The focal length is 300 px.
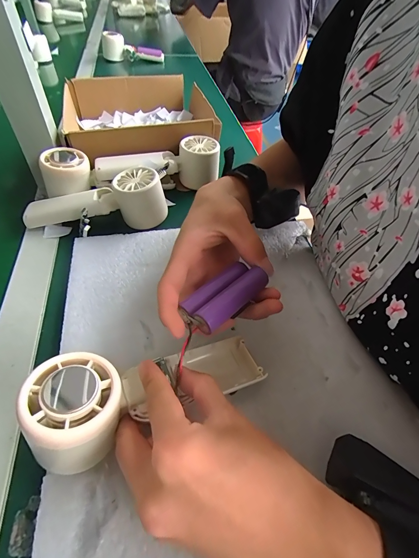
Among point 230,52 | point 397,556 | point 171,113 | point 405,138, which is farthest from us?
point 230,52

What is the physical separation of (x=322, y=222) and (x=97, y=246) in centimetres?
23.8

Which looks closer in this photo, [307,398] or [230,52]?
[307,398]

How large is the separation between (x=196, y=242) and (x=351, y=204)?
0.436 feet

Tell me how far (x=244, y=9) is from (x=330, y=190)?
1.206 m

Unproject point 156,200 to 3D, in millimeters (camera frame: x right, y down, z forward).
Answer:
(-62, -91, 348)

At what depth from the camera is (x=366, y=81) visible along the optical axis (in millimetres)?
227

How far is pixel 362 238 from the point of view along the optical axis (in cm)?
24.6

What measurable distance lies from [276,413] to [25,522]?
0.588 ft

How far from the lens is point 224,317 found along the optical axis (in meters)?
0.206

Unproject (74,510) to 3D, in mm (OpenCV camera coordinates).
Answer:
(-84, 144, 186)

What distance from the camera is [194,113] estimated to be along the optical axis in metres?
0.557

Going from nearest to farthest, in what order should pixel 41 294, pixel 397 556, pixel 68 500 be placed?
pixel 397 556 < pixel 68 500 < pixel 41 294

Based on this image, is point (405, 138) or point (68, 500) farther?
point (405, 138)

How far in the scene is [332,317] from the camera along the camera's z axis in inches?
10.95

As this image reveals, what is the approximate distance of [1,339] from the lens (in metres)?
0.268

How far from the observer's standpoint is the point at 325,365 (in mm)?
252

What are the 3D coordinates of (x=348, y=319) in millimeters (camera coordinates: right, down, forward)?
(122, 36, 264)

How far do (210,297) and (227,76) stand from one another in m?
1.262

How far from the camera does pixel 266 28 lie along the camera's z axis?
3.448 ft

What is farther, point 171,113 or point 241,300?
point 171,113

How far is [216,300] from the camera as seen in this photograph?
21.0 cm

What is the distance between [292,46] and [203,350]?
4.358 ft
